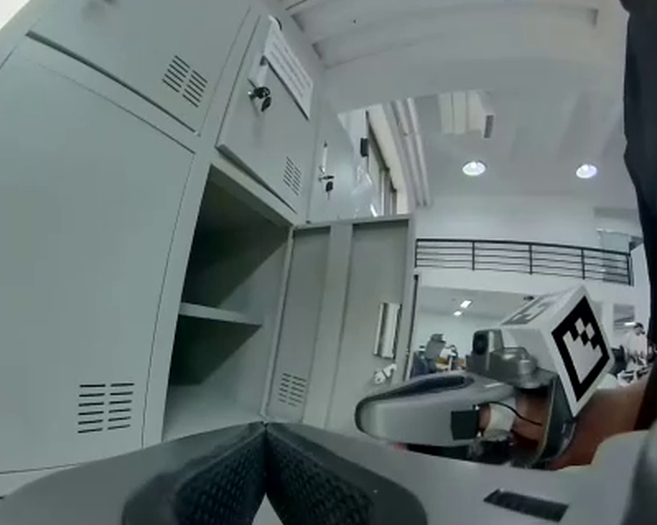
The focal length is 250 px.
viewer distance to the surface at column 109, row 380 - 18.1 cm
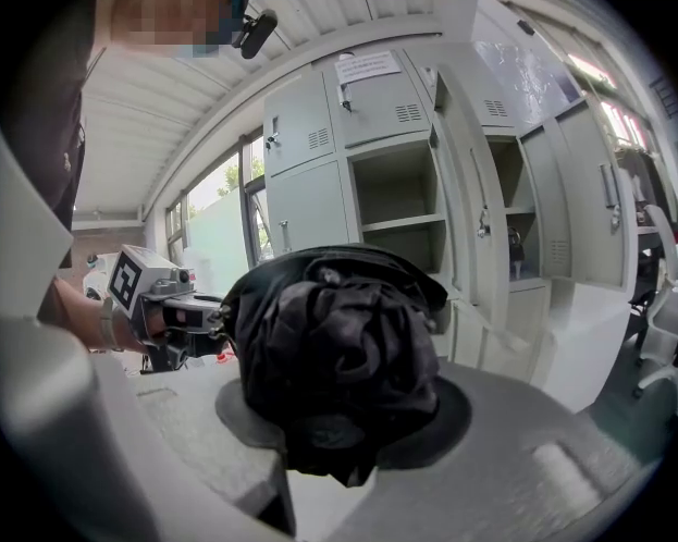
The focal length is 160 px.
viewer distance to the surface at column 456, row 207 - 29.3 cm
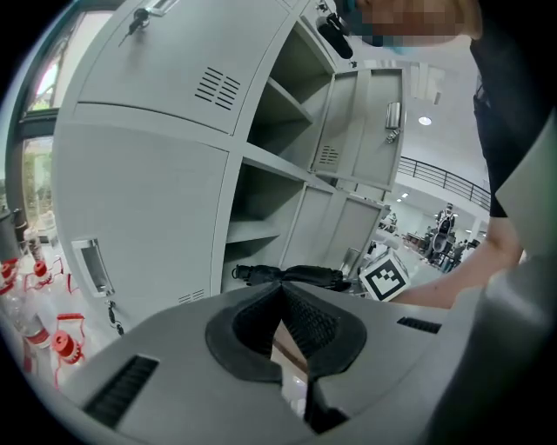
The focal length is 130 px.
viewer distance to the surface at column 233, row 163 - 22.4 cm
